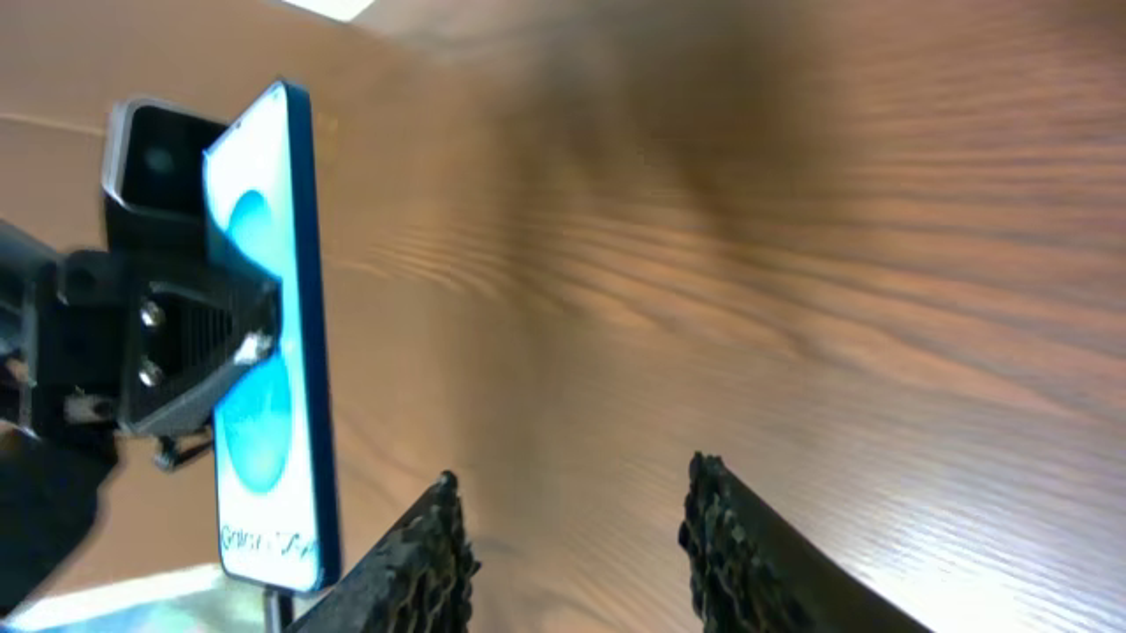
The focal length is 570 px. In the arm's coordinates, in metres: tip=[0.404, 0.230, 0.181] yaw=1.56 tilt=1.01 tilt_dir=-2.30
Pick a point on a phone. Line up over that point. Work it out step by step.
Phone: at (275, 465)
Going straight down, the gripper lands at: (946, 461)
Gap right in the picture ≈ -0.118 m
Gap up in the picture ≈ 0.001 m
Picture right, in the arm's axes = (cos(yaw), sin(yaw)) = (cos(1.56), sin(1.56)) = (0.011, 1.000)
Picture up, in the arm's axes = (-sin(yaw), cos(yaw)) = (-1.000, 0.011)
Move = gap right · picture right + gap up · picture up = -0.118 · (0.011, 1.000) + 0.001 · (-1.000, 0.011) = (-0.002, -0.118) m
Target = tip + move = (0.404, 0.230) + (-0.002, -0.118) = (0.402, 0.112) m
Length of the move = √((-0.002)² + (-0.118)²) = 0.118 m
Already lined up (within 0.02 m)? 0.118 ≥ 0.02, so no
